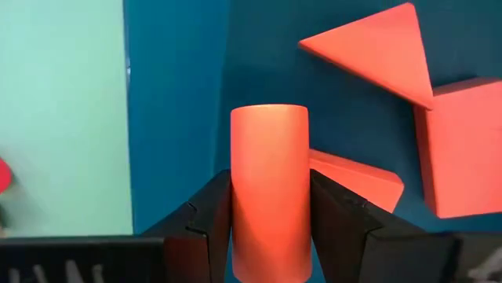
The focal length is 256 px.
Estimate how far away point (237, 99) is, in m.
0.15
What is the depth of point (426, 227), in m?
0.15
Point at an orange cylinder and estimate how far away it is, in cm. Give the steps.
Pixel: (268, 185)
Edge pixels: (232, 194), (309, 193)
Size in pixels = sqrt((309 - 232)^2 + (194 - 193)^2) = 77 px
True size: about 2.7 cm
Distance from the camera = focal length * true size / size in pixels = 256 * 2.7 / 77 = 9.0 cm
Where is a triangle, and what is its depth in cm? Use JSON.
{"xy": [376, 50], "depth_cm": 9.6}
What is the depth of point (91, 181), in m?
0.20
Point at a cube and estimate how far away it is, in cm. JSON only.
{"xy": [463, 149], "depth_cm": 11.3}
